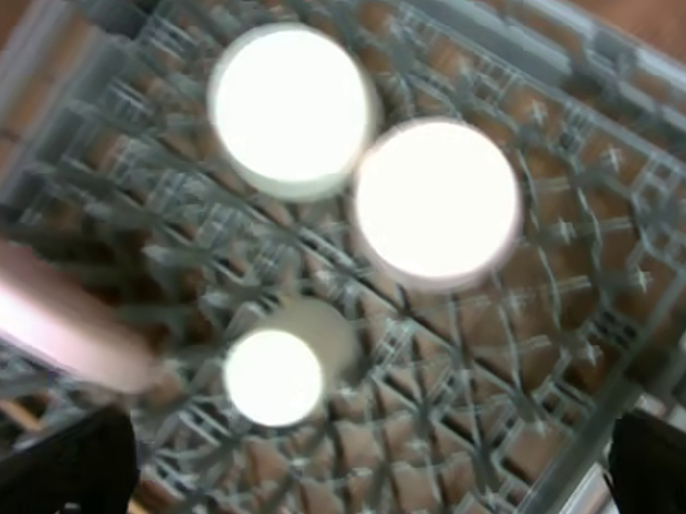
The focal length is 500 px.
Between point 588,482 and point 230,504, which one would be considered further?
point 230,504

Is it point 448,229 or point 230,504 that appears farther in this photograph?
point 230,504

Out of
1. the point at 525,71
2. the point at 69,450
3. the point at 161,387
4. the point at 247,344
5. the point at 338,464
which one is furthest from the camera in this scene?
the point at 161,387

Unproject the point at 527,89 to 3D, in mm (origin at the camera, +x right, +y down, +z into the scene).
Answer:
(141, -128, 371)

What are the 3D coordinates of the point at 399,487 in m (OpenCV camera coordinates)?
(0.044, 0.178, 0.384)

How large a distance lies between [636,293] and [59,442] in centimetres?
37.9

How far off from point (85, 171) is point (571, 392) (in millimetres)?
434

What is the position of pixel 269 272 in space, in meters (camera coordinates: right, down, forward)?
(-0.059, 0.012, 0.408)

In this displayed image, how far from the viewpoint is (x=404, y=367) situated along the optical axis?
1.255 feet

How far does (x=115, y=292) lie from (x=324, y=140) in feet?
0.766

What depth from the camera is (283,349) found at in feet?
0.959

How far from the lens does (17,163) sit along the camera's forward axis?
1.300ft

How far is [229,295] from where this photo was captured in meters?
0.395

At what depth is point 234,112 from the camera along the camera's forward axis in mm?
320

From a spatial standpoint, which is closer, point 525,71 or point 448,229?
point 448,229

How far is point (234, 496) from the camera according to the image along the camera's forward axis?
1.303 feet

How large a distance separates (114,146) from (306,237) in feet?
0.619

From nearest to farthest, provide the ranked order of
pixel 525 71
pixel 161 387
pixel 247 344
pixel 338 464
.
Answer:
pixel 247 344
pixel 525 71
pixel 338 464
pixel 161 387

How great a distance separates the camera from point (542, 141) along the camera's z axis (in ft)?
1.219

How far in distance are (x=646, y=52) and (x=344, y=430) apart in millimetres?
329

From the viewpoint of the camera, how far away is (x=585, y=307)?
36.1 cm

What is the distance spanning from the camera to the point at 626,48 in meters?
0.276

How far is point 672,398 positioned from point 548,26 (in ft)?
0.776
